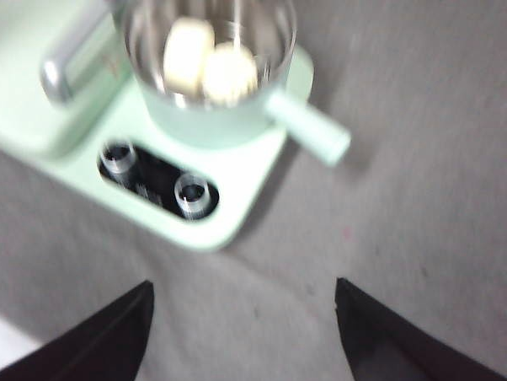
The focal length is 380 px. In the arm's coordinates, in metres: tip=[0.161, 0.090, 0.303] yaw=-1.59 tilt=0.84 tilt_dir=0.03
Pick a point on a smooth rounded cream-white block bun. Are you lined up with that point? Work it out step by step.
Smooth rounded cream-white block bun: pixel (189, 45)
Spot straight below the gripper: (258, 360)
Gap right in the picture ~ -0.061 m
Gap up in the picture ~ 0.263 m
Picture right, in the arm's axes = (cos(yaw), sin(yaw)) = (cos(-1.59), sin(-1.59)) = (-0.019, -1.000)
Picture up, in the arm's axes = (-sin(yaw), cos(yaw)) = (1.000, -0.019)
Move = gap right * picture right + gap up * picture up = -0.061 * (-0.019, -1.000) + 0.263 * (1.000, -0.019) = (0.264, 0.056) m
New position = tip + move = (0.161, 0.090) + (0.264, 0.056) = (0.425, 0.146) m
Distance to move = sqrt(0.264**2 + 0.056**2) = 0.270 m
Lined up (within 0.02 m)? 0.270 >= 0.02, so no
